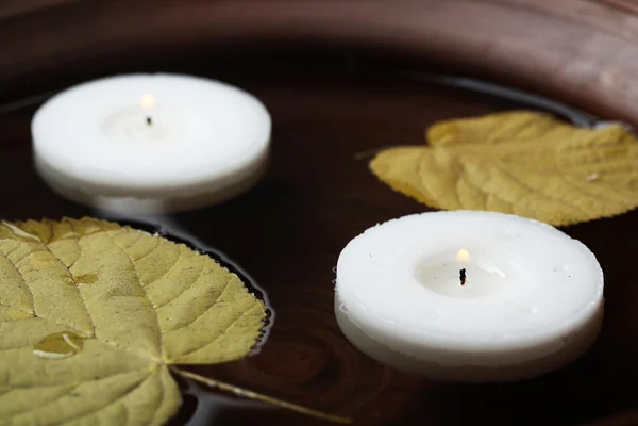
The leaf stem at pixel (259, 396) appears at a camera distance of 24.9 cm.
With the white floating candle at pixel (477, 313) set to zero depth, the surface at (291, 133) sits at 8.0 cm.
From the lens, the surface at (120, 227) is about 28.9 cm away.
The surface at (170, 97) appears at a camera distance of 32.8 cm.
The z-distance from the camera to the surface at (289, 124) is 33.5 cm.
